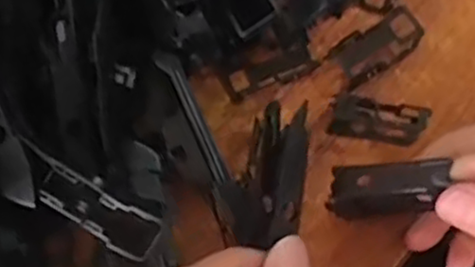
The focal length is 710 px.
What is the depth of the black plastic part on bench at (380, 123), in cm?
29.7
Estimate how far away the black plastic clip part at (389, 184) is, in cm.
27.0
